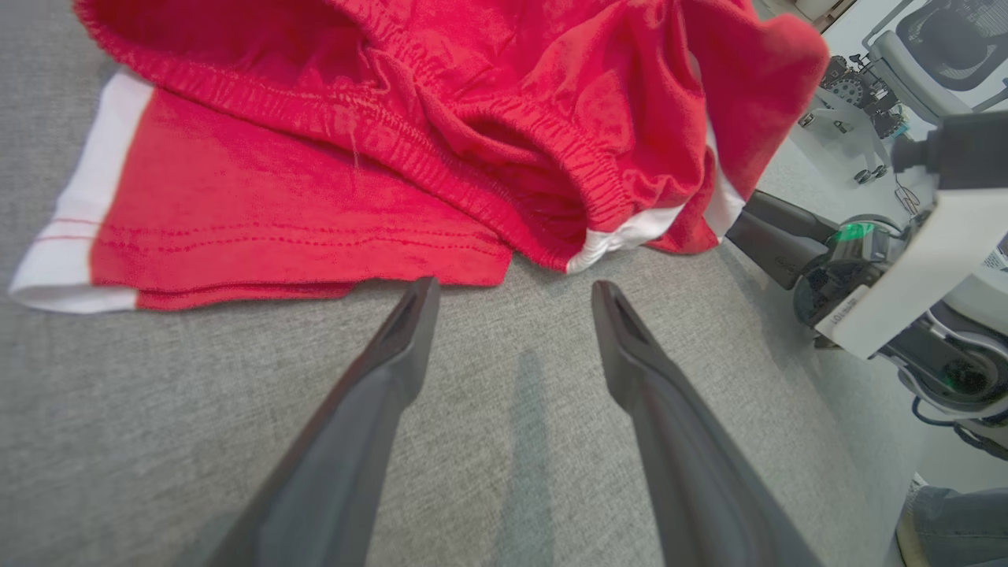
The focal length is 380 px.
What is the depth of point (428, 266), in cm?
11.8
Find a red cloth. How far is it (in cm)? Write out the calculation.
Position in the image: (394, 138)
Opposite edges: (90, 155), (772, 155)
Size in the image = 772 - 90 = 682 px
Real size ≈ 22.5 cm
Distance from the camera = focal length * real size / size in the image = 380 * 22.5 / 682 = 12.5 cm
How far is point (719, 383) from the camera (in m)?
0.168
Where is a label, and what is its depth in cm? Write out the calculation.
Position in the image: (841, 312)
Opposite edges: (823, 334), (856, 288)
Size in the image = sqrt((856 - 823)^2 + (334 - 288)^2) = 57 px
Real size ≈ 2.5 cm
Distance from the camera = focal length * real size / size in the image = 380 * 2.5 / 57 = 16.7 cm
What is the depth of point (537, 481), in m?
0.114
